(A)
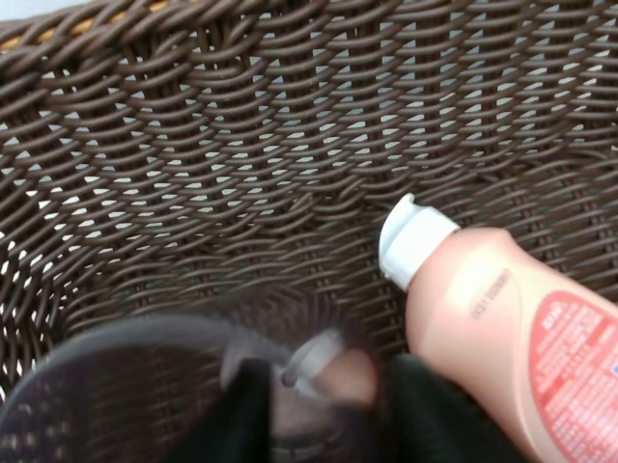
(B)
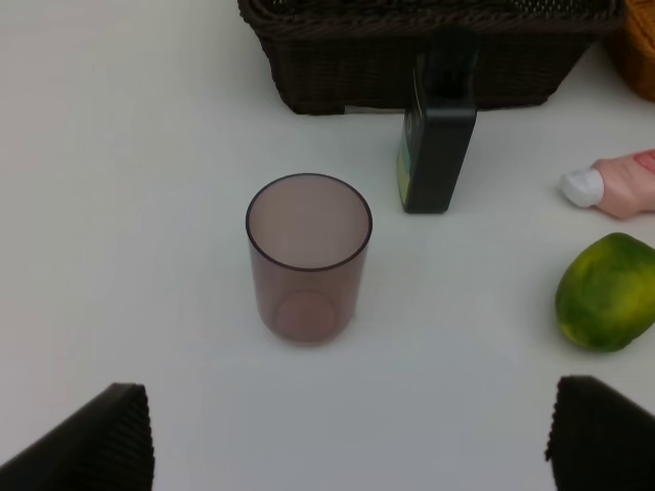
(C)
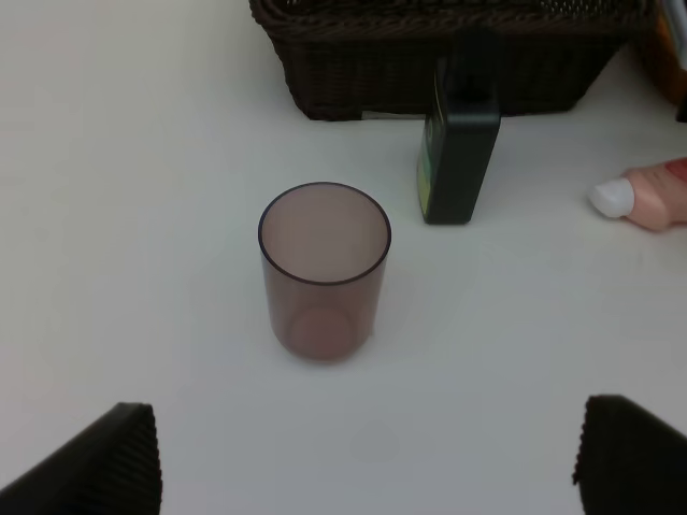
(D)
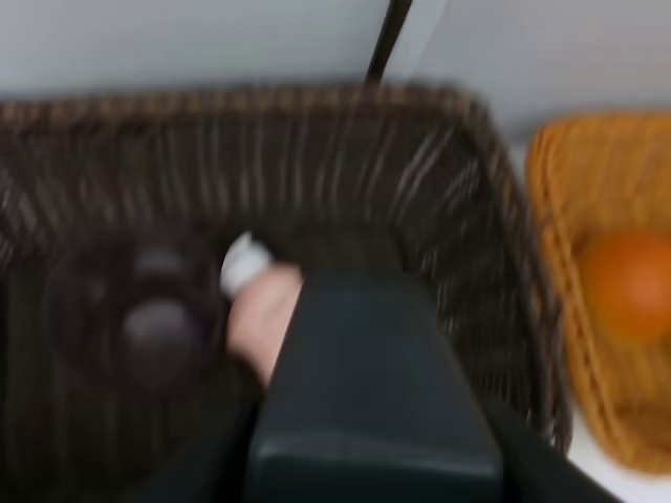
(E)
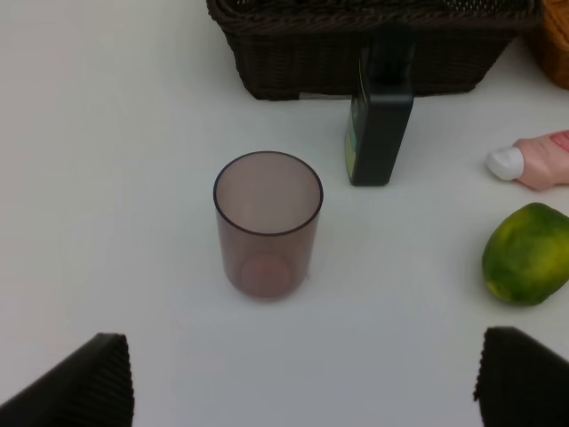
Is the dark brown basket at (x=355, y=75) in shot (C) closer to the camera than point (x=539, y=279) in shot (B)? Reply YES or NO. NO
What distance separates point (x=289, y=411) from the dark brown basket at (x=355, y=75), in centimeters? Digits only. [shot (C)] 28.7
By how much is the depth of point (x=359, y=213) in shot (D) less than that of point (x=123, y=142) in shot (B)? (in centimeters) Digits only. 14.9
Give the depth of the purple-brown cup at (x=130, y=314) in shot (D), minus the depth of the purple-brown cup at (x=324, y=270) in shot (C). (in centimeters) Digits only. -6.7
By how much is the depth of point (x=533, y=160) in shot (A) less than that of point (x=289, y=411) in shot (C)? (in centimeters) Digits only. 12.9
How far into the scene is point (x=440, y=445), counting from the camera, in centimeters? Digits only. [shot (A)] 9.4
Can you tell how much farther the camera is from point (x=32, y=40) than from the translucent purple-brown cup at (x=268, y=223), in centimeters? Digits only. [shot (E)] 22.2
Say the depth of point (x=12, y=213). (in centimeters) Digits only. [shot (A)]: 22.3
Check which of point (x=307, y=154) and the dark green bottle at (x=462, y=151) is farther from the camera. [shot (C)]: point (x=307, y=154)
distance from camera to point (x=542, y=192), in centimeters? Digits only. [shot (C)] 54.2
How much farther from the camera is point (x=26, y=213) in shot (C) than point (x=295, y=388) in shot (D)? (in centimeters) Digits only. 41.2
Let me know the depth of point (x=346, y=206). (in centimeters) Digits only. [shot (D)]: 40.2
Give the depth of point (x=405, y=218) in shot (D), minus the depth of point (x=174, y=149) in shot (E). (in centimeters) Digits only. -13.2
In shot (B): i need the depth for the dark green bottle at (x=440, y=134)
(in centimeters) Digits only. 42.9
